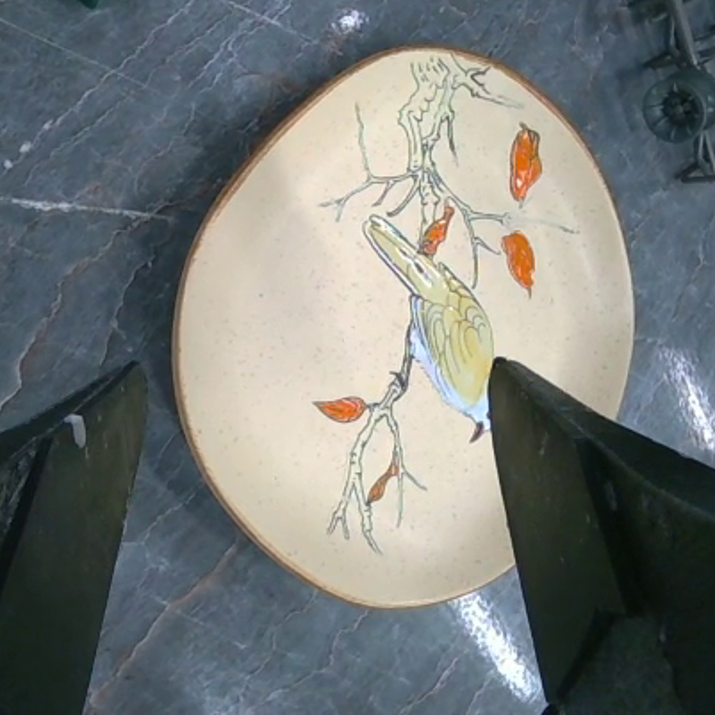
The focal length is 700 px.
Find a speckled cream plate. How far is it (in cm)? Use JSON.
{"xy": [418, 232], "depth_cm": 26.7}
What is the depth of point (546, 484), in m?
0.11
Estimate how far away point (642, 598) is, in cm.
7.7
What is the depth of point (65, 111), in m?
0.21
